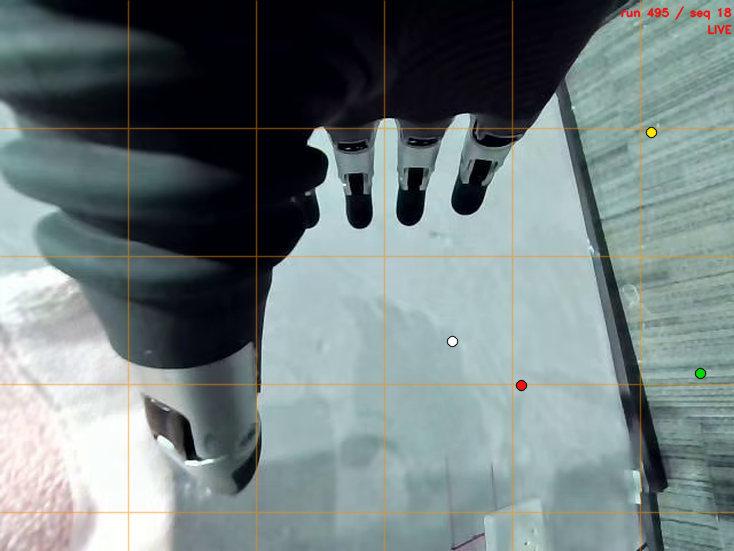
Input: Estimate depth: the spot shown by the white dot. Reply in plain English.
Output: Relative to the camera, the spot shown by the white dot sits at a depth of 28.6cm.
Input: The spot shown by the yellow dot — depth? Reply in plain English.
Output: Relative to the camera, the spot shown by the yellow dot sits at a depth of 57.7cm.
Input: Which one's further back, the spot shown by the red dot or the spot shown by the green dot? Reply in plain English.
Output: Comparing the spot shown by the red dot with the spot shown by the green dot, the object at greater depth is the spot shown by the green dot.
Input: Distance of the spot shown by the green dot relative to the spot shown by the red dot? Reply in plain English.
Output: Between the spot shown by the red dot and the spot shown by the green dot, the distance is 36.0cm.
